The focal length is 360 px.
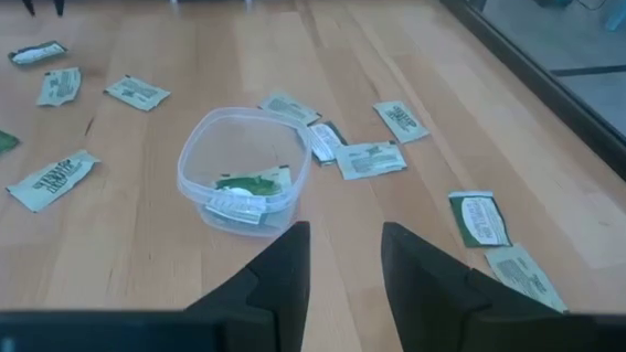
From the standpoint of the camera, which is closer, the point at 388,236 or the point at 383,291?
the point at 388,236

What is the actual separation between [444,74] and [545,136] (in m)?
0.134

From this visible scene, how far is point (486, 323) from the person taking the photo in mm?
53

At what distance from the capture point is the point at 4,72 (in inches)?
14.77

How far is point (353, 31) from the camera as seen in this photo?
0.490 metres

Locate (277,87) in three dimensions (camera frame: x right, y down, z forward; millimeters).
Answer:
(-38, -96, 389)

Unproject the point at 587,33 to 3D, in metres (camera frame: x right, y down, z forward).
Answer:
(1.961, -1.015, 2.512)

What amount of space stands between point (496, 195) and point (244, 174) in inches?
8.45

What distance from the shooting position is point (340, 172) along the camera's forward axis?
310 millimetres

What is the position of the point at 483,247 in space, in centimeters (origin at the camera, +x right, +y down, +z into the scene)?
(12.9, 5.5, 26.7)

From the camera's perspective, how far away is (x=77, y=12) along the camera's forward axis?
47.4 cm

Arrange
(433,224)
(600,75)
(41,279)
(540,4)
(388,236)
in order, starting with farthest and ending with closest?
(540,4) → (600,75) → (433,224) → (41,279) → (388,236)

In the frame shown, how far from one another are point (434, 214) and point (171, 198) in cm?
21.1

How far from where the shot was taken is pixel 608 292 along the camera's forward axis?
9.76 inches

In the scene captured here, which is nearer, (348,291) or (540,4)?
(348,291)

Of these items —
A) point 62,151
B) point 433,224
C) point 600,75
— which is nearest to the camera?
point 433,224

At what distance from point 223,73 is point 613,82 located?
8.421ft

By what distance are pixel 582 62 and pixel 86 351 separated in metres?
2.881

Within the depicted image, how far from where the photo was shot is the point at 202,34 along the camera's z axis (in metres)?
0.457

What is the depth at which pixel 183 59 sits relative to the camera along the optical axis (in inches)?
16.33

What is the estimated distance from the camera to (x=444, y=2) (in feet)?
1.889

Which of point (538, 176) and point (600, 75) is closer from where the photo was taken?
point (538, 176)
